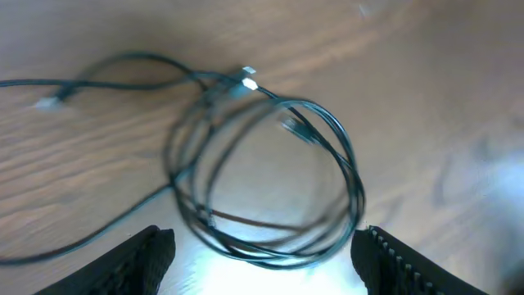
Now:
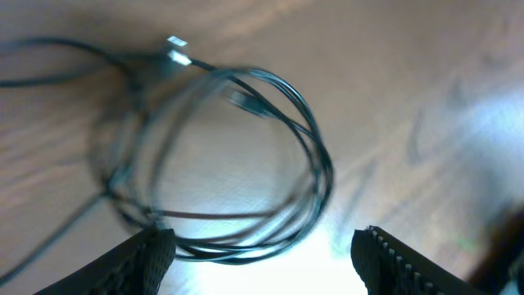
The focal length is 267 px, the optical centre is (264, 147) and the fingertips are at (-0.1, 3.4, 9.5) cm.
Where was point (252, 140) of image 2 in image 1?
[297, 161]
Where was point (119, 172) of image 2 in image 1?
[184, 170]
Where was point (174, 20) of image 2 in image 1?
[249, 52]
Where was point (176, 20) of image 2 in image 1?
[250, 52]
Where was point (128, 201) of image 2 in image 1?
[187, 196]
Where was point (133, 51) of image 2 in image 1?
[212, 72]
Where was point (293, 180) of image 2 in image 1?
[327, 202]
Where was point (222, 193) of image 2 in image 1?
[264, 204]
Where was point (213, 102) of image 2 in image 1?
[269, 123]
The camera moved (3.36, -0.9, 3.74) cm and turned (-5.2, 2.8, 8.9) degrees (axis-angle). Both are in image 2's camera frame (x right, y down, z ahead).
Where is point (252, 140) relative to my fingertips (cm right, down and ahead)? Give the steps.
In image 1: (297, 161)
Lens distortion: small
With the camera's turn undone = (297, 161) rotated by (5.2, -2.8, -8.9) degrees = (284, 133)
Parallax in x = 284 − 252 = 32 px
Pixels from centre = 284 − 264 = 20 px
Depth = (focal length × move right − pixels from centre × move ahead) ÷ parallax = (267 × 3.36 − 20 × 3.74) ÷ 32 = (897.12 − 74.8) ÷ 32 = 822.32 ÷ 32 = 25.7 cm
Right of the camera = (x − centre x) × depth ÷ focal length = (252 − 264) × 25.7 ÷ 267 = -1.2 cm
Down from the camera = (y − centre y) × depth ÷ focal length = (140 − 147) × 25.7 ÷ 267 = -0.7 cm
From the fingertips = (right, down, depth) − fingertips = (-1.2, -0.7, 25.7) − (-0.1, 3.4, 9.5) = (-1.1, -4.1, 16.2) cm
Between the fingers? no
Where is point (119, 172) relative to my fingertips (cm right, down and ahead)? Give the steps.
In image 1: (184, 170)
Lens distortion: small
With the camera's turn undone = (184, 170) rotated by (5.2, -2.8, -8.9) degrees = (173, 159)
Parallax in x = 173 − 119 = 54 px
Pixels from centre = 173 − 264 = -91 px
Depth = (focal length × move right − pixels from centre × move ahead) ÷ parallax = (267 × 3.36 − (-91) × 3.74) ÷ 54 = (897.12 − (-340.34)) ÷ 54 = 1237.46 ÷ 54 = 22.9 cm
Right of the camera = (x − centre x) × depth ÷ focal length = (119 − 264) × 22.9 ÷ 267 = -12.4 cm
Down from the camera = (y − centre y) × depth ÷ focal length = (172 − 147) × 22.9 ÷ 267 = 2.1 cm
From the fingertips = (right, down, depth) − fingertips = (-12.4, 2.1, 22.9) − (-0.1, 3.4, 9.5) = (-12.3, -1.3, 13.4) cm
Between the fingers? no
